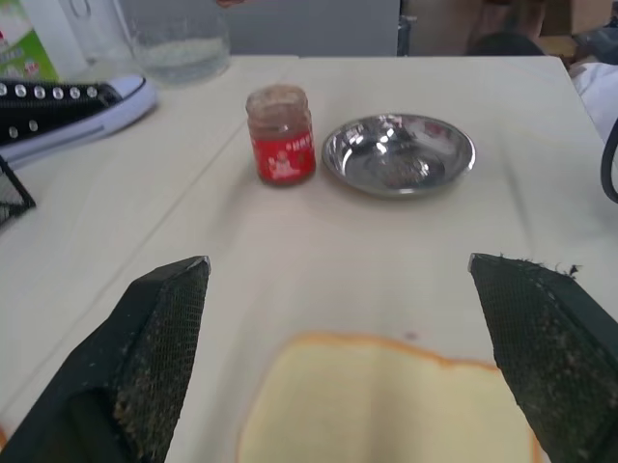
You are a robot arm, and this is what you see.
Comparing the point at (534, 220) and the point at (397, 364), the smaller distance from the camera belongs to the point at (397, 364).
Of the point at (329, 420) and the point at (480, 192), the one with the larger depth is the point at (480, 192).
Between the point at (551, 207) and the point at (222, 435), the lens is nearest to the point at (222, 435).
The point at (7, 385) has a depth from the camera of 9.2 in.
